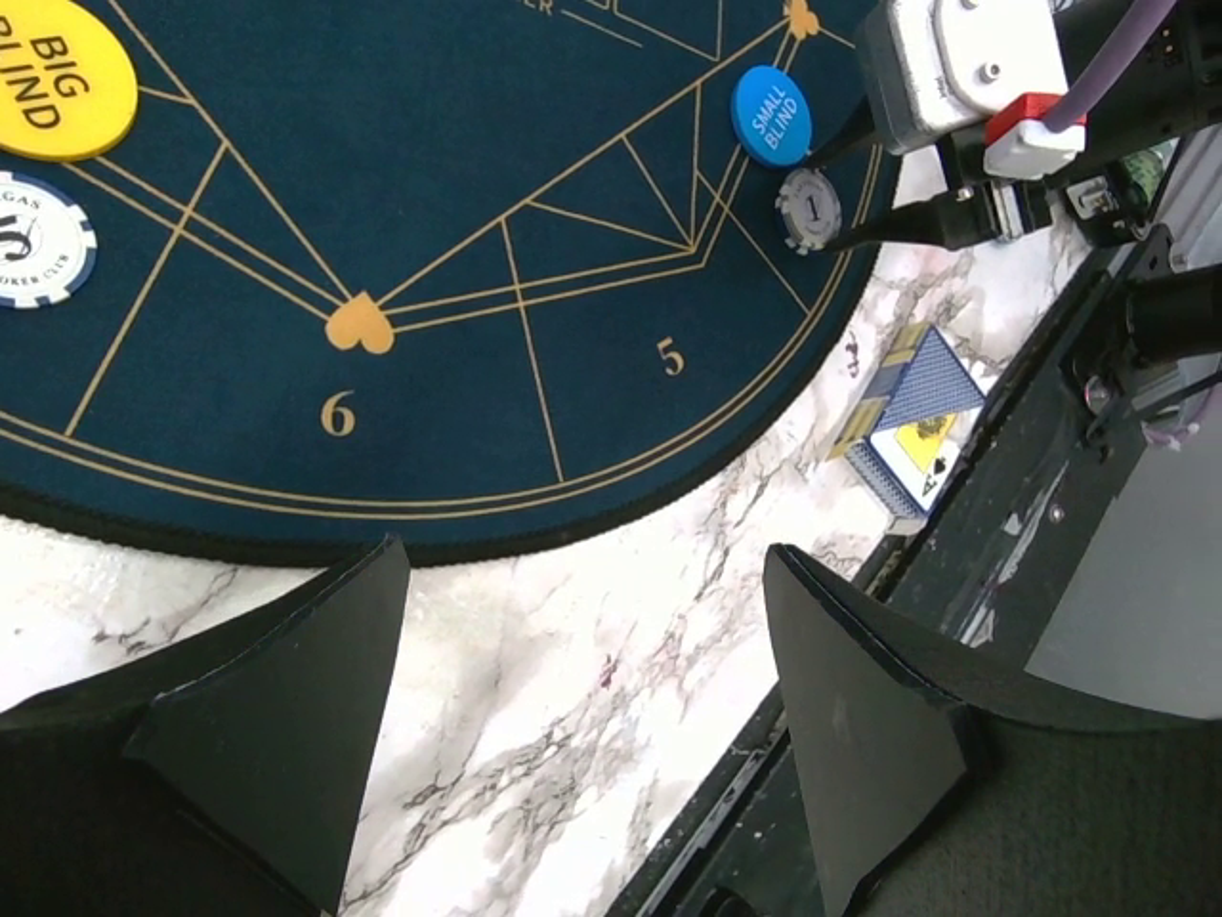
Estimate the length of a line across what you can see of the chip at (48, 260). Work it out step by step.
Actual size: about 3.7 cm
Edge pixels: (48, 184), (48, 304)
Size in the image = 304 - 184 = 120 px
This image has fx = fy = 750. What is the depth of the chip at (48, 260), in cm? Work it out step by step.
Depth = focal length * actual size / size in the image = 750 * 3.7 / 120 = 23.1 cm
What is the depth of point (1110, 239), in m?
0.53
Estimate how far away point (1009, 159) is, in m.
0.20
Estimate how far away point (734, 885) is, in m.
0.36
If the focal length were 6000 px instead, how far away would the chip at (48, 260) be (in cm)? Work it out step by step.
Depth = focal length * actual size / size in the image = 6000 * 3.7 / 120 = 185.0 cm
